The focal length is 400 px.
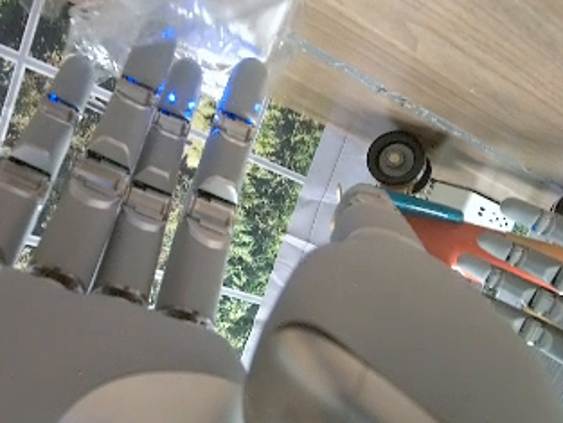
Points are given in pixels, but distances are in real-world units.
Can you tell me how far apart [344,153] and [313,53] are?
389 mm

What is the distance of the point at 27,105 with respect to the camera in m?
0.426

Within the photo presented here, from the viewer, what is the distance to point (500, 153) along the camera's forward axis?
17.75 inches

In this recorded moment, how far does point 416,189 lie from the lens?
561 millimetres

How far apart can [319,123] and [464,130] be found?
0.905ft

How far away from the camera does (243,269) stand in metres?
0.652

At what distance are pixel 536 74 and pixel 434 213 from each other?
20.1 cm

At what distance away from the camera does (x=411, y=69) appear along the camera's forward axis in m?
0.293

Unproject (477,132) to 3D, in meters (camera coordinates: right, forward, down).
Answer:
(0.159, 0.396, -0.063)

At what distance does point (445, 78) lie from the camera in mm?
291

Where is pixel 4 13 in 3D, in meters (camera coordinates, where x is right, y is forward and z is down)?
(-0.317, 0.393, -0.213)

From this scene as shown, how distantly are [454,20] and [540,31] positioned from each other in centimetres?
3.2

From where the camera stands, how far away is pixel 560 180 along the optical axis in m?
0.483

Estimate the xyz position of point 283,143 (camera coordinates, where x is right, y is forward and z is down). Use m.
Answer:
(-0.003, 0.637, -0.098)

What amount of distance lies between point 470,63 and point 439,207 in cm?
19.8

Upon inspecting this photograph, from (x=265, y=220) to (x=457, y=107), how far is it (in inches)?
14.02

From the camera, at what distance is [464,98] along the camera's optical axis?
0.320m

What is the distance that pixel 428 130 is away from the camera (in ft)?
1.488
